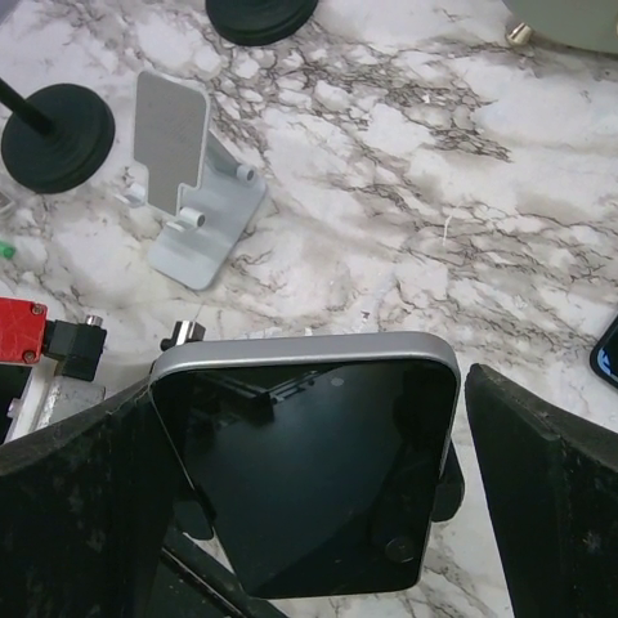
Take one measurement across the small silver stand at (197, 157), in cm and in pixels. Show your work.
Actual span: about 14.8 cm
Opposite edges: (188, 87), (214, 277)
Span in the image = sqrt((214 - 188)^2 + (277 - 87)^2) = 192 px
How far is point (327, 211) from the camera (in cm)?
41.7
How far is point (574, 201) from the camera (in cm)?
38.4
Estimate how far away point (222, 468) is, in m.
0.143
